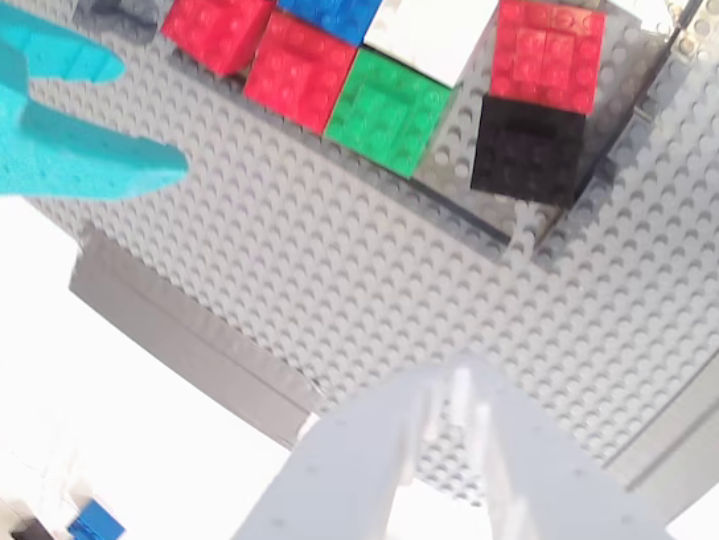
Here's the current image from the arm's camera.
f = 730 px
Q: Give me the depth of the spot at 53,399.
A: About 39.7 centimetres.
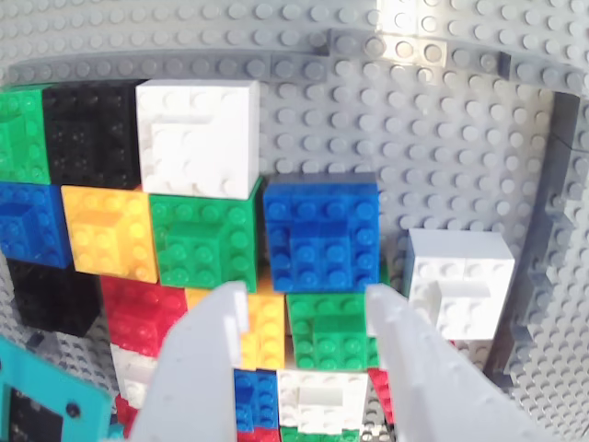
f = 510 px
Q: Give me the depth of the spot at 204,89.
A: About 12.8 centimetres.
